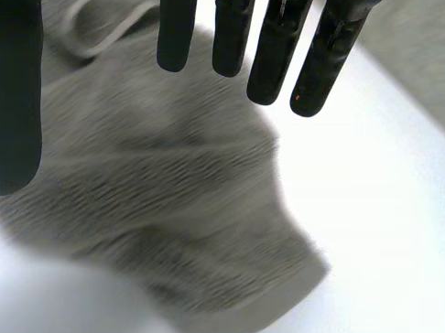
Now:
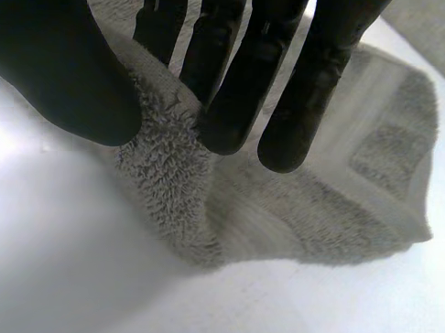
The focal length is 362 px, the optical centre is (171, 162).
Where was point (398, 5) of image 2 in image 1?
[369, 31]
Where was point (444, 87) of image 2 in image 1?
[410, 106]
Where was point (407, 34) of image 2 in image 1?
[378, 57]
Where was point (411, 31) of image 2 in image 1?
[381, 54]
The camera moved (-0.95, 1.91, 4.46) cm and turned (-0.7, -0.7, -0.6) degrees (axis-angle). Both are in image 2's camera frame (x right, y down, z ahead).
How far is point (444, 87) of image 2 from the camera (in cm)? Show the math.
Same point in image 1: (410, 106)
Lens distortion: small
Without the rotation = (410, 106) rotated by (0.7, 0.7, 0.6) degrees = (417, 104)
Shift in x = 417 - 444 = -27 px
Pixels from centre = 417 - 171 = 246 px
Depth = (focal length * move right - pixels from centre * move ahead) / shift = (362 * (-0.95) - 246 * 4.46) / (-27) = (-343.9 - 1097.16) / (-27) = -1441.06 / (-27) = 53.4 cm
